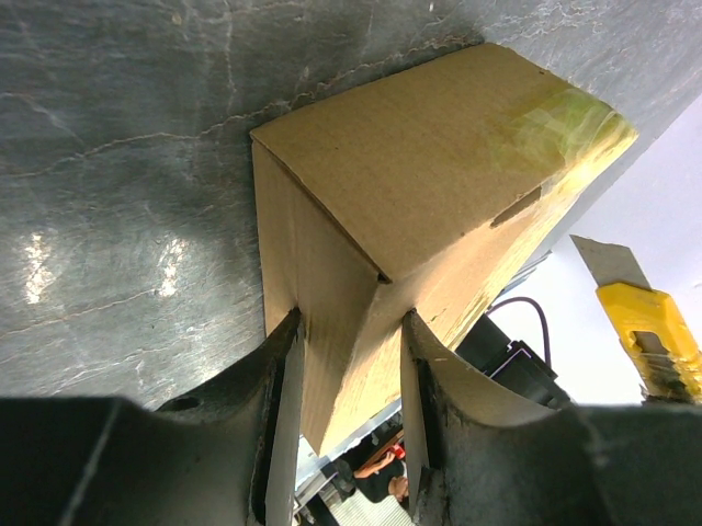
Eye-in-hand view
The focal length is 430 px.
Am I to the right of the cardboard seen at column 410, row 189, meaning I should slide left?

no

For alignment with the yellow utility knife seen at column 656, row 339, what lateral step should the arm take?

Estimate: 99 mm to the right.

